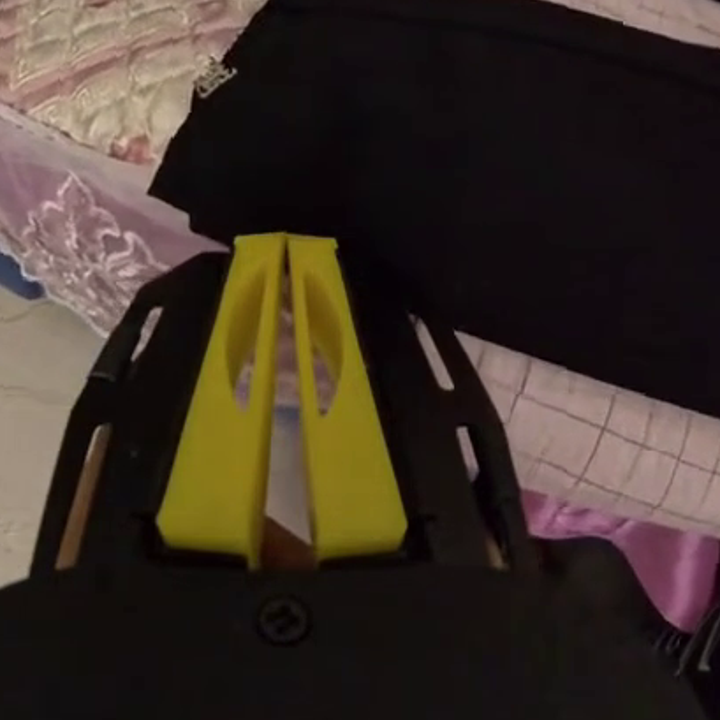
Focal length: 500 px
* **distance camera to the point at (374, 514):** 7.3 cm
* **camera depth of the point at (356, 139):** 27.4 cm
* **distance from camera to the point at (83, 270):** 33.6 cm
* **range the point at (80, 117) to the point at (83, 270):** 11.9 cm
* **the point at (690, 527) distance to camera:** 23.8 cm
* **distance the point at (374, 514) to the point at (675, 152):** 32.9 cm
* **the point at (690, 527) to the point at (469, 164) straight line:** 24.1 cm
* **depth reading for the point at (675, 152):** 27.6 cm
